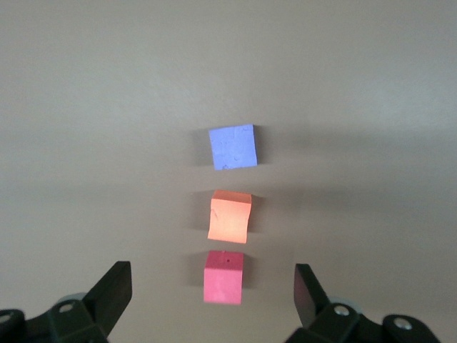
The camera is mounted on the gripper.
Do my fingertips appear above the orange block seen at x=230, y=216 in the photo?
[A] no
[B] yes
[A]
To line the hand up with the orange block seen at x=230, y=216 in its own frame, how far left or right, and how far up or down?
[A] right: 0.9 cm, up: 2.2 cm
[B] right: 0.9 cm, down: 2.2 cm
[B]
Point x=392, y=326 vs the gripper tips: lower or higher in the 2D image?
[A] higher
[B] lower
[B]
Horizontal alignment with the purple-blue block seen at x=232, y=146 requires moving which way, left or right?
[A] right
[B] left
[A]
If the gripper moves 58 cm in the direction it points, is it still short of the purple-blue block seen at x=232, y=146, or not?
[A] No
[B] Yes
[A]
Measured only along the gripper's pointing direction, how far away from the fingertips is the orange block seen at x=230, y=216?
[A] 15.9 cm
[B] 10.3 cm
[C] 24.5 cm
[C]
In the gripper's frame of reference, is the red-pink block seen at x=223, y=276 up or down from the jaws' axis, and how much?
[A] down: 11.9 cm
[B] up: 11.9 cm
[A]
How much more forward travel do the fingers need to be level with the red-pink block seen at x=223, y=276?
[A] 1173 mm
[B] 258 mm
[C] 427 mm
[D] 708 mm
[B]
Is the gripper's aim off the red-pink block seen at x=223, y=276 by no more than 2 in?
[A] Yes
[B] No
[B]
